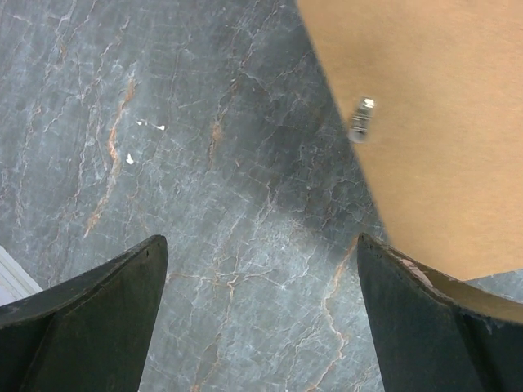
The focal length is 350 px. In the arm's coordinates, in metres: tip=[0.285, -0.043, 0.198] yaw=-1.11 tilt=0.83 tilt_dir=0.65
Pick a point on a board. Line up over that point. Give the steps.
Board: at (485, 122)
Going straight down, the gripper lands at: (303, 202)
Offset right in the picture ~ 0.102 m
Offset up in the picture ~ 0.052 m
Picture right, in the arm's axes = (cos(yaw), sin(yaw)) = (cos(-1.11), sin(-1.11)) = (0.445, -0.896)
Picture up, in the arm's axes = (-sin(yaw), cos(yaw)) = (0.896, 0.445)
Move = offset right * picture right + offset up * picture up = 0.102 * (0.445, -0.896) + 0.052 * (0.896, 0.445) = (0.092, -0.068) m
Target = tip + move = (0.285, -0.043) + (0.092, -0.068) = (0.377, -0.111) m
Length of the move = sqrt(0.092**2 + (-0.068)**2) = 0.114 m
Lined up to begin with (within 0.02 m)? 0.114 >= 0.02, so no
